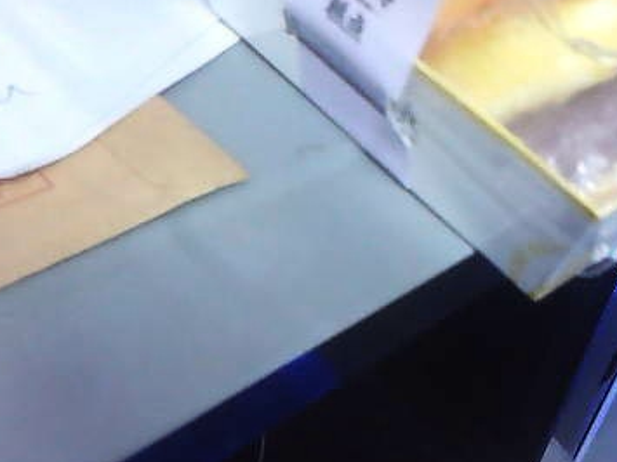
Checking pixel (305, 238) against pixel (522, 417), the farther from the camera turns out to be pixel (522, 417).
Pixel (204, 195) has a depth from the camera of 6.4 in.
The distance from the camera to pixel (442, 410) comes out to 15.2 in.
Pixel (402, 443) is at a depth of 14.8 in.
When pixel (612, 343) and pixel (344, 46) are compared by distance to the camera, the closer is pixel (344, 46).
